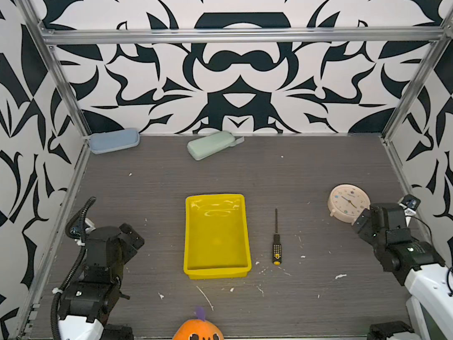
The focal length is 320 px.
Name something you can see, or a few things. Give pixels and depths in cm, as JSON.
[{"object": "black yellow screwdriver", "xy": [276, 247], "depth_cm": 91.3}, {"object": "yellow plastic bin", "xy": [216, 246], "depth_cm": 93.8}, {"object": "blue-grey rectangular case", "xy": [106, 141], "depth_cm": 119.0}, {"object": "mint green rectangular case", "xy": [199, 149], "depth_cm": 116.4}]
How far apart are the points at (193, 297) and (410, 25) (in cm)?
101.3
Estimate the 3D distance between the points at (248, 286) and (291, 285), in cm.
12.0
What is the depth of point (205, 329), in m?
0.718
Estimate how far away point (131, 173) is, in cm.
112.2
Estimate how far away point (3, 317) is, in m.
0.803
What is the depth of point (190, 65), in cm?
106.2
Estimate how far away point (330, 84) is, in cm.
111.2
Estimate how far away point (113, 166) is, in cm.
119.4
